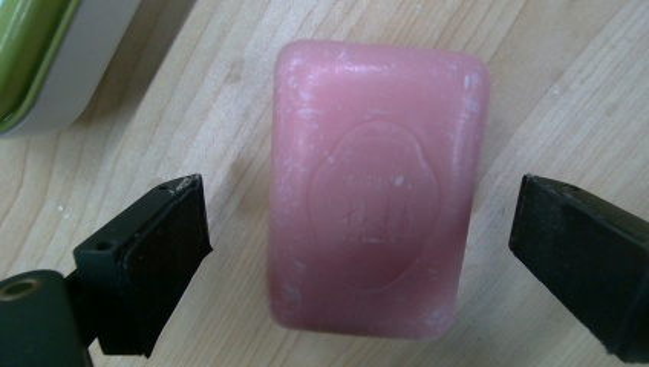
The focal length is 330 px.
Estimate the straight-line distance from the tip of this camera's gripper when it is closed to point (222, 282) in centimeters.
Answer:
5.4

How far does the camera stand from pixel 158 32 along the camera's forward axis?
0.100 meters

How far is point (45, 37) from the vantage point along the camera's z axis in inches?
2.80

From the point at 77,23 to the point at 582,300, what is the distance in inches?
4.98

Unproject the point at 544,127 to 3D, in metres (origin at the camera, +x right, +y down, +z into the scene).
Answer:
(0.069, -0.017, 0.102)

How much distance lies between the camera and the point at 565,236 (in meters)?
0.073

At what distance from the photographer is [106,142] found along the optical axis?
0.107 metres

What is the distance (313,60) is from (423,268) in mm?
47

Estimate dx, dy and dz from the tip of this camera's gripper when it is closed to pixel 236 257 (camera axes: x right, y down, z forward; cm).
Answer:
(-4.0, 1.9, 0.1)

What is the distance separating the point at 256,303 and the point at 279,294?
5.2 centimetres

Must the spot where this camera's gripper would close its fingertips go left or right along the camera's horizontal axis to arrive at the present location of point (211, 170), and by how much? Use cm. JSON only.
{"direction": "left", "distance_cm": 4.7}

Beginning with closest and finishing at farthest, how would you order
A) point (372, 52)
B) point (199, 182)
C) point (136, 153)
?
point (372, 52), point (199, 182), point (136, 153)

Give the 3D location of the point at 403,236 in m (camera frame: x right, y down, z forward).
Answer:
(0.016, 0.011, 0.068)

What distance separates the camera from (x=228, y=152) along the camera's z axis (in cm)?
10.6

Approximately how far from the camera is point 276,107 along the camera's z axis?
0.213ft

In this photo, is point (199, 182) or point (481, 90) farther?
point (199, 182)

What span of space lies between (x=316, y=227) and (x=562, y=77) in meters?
0.090

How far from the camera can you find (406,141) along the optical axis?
6.4 cm

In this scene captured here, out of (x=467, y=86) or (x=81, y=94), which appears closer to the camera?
(x=467, y=86)

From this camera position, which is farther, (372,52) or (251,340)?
(251,340)

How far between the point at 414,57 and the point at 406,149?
17 millimetres

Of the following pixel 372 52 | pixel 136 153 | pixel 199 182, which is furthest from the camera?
pixel 136 153

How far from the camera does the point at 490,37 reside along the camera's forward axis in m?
0.097

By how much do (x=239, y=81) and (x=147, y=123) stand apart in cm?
3.3

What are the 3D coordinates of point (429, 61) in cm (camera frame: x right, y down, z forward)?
(2.0, -2.3, 6.3)

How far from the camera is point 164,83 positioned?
10.3cm

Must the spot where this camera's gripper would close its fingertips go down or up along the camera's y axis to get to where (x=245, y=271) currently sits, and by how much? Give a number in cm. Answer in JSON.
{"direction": "down", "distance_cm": 2.4}
